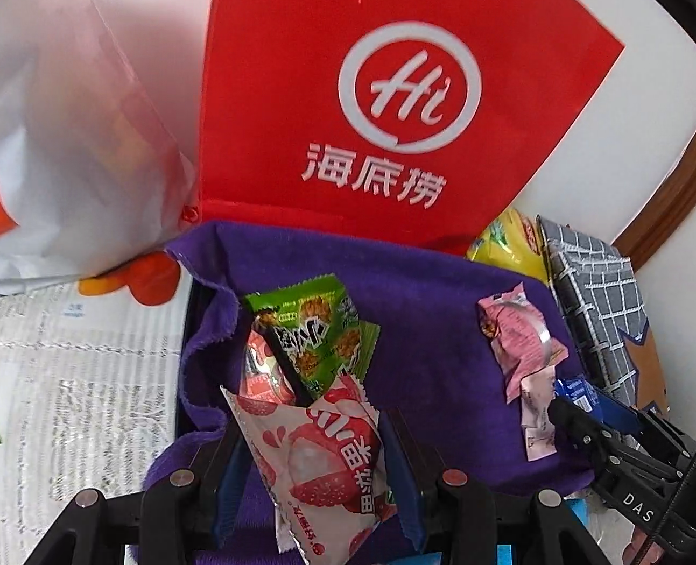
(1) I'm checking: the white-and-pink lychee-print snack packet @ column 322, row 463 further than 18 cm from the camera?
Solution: no
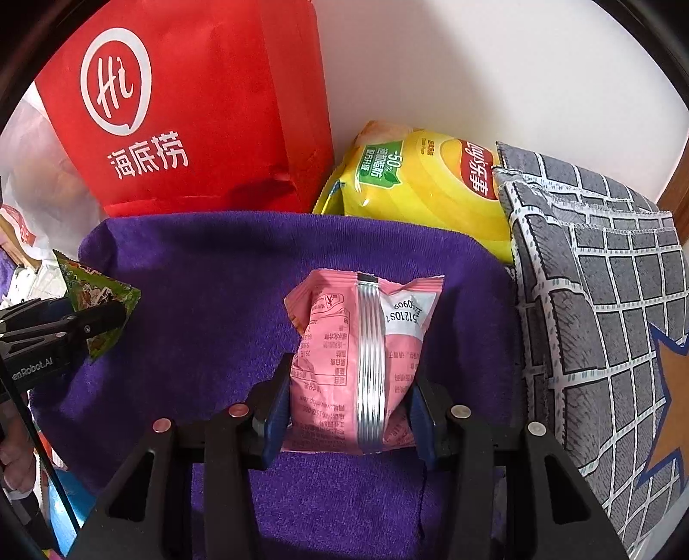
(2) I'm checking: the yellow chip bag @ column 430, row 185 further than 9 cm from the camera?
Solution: yes
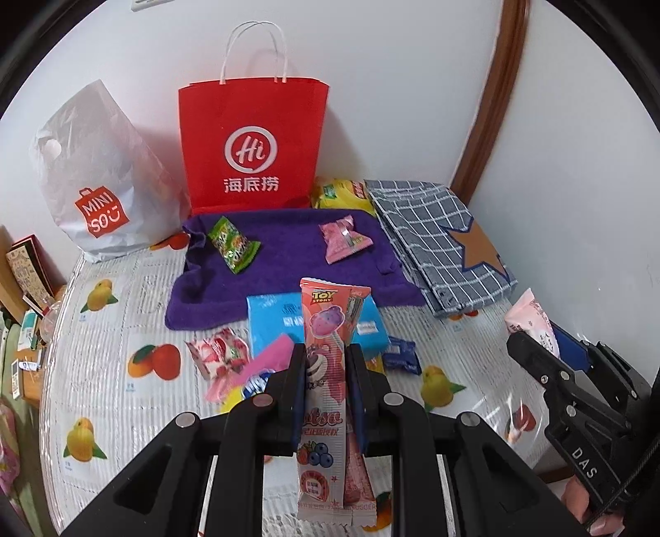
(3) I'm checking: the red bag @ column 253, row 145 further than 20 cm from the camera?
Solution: yes
